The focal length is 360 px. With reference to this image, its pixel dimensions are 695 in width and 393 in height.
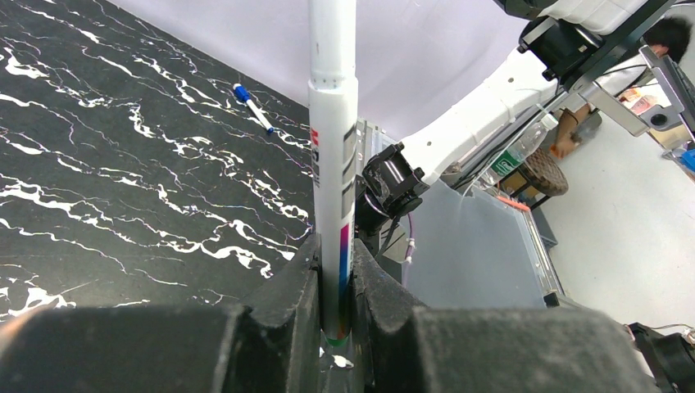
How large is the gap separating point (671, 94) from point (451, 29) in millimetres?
357

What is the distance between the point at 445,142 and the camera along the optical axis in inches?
17.92

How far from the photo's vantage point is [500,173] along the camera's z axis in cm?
84.8

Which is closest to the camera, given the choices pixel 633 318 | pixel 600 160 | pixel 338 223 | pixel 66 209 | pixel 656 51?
pixel 338 223

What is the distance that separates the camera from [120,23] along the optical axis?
22.46 inches

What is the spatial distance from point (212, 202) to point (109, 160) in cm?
12.8

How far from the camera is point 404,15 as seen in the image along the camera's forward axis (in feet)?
2.069

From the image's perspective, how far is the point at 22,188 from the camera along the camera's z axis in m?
0.351

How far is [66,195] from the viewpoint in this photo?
369 mm

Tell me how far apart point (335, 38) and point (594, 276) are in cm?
262.8

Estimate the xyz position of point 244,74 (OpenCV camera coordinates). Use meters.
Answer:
(-0.182, -0.237, 0.666)

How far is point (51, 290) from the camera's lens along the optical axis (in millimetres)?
314

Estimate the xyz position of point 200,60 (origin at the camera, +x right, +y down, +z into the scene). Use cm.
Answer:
(-24.9, -24.8, 62.4)

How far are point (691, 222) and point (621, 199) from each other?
0.366m

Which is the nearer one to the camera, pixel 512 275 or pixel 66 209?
pixel 66 209

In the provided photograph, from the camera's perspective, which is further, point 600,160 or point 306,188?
point 600,160

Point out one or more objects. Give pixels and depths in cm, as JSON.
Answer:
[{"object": "blue-tipped marker", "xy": [253, 107], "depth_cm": 61.4}, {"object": "white pen", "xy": [332, 123], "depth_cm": 7.7}]

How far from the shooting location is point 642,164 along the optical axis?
215.7cm
